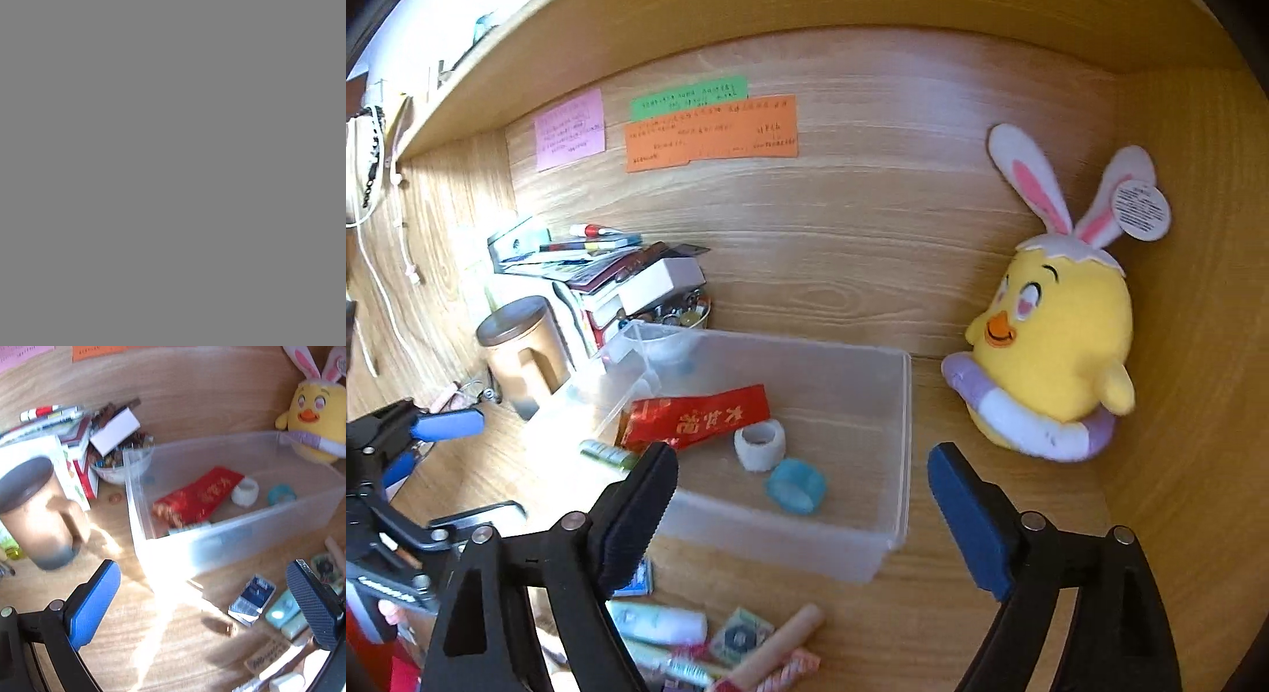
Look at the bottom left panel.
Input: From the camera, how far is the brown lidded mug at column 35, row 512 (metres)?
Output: 0.148 metres or so.
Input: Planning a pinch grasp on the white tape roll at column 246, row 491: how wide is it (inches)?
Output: Around 1.4 inches, I'd say.
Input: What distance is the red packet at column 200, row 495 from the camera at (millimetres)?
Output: 268 millimetres or so.
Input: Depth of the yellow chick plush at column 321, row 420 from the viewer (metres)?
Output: Roughly 0.312 metres from the viewpoint.
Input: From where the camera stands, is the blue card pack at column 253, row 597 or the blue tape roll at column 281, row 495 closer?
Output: I'd say the blue card pack.
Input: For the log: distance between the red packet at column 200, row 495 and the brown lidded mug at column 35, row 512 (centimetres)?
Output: It comes to 19.7 centimetres.
